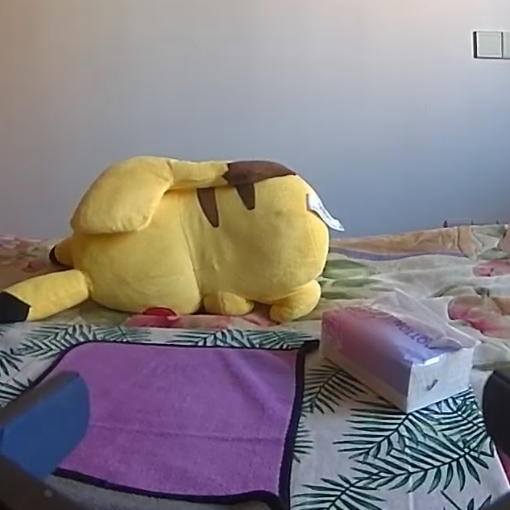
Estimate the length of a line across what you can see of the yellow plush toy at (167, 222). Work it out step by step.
True size ≈ 21.0 cm
Edges: (167, 159), (167, 308)
Size in the image = 308 - 159 = 149 px
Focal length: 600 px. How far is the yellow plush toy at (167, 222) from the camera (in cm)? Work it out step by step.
Distance from the camera = focal length × true size / size in the image = 600 × 21.0 / 149 = 84.6 cm
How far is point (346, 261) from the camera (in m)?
1.009
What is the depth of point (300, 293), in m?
0.823
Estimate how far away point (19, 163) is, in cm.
188.2
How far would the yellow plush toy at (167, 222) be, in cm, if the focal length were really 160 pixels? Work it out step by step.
Distance from the camera = focal length × true size / size in the image = 160 × 21.0 / 149 = 22.6 cm
